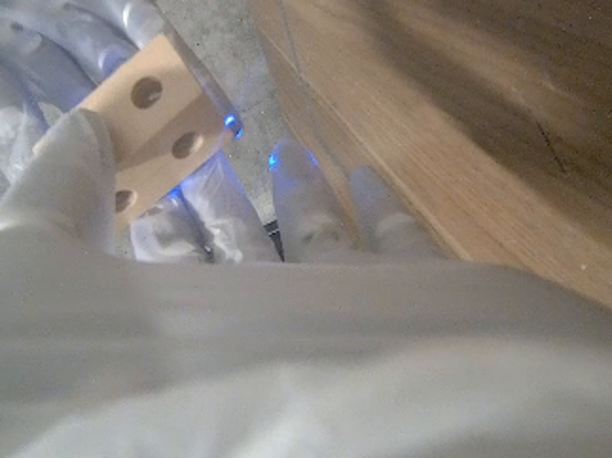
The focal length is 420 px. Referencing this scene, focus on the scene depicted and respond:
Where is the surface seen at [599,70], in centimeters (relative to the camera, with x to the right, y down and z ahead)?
(8.9, -4.5, 14.6)

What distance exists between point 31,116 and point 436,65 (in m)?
0.20

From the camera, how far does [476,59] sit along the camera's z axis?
199 mm

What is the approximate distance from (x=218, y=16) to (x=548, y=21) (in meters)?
0.59

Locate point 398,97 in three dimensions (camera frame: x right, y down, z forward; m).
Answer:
(0.059, -0.080, 0.291)

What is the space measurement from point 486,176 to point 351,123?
0.20 m

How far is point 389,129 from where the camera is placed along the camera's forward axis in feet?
1.08

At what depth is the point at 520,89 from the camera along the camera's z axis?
18.2cm

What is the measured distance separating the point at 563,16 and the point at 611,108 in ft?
0.10

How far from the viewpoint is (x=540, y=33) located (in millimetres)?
160

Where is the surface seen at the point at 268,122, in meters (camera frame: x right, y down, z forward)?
(-0.075, -0.183, 0.786)

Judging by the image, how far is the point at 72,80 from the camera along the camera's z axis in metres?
0.18

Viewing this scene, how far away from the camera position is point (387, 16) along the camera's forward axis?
0.26 meters

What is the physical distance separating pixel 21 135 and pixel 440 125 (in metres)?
0.21

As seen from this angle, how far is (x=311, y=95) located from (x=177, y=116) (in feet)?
1.31

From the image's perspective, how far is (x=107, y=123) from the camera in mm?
127

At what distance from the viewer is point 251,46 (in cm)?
69.5

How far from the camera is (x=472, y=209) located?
25.9 centimetres
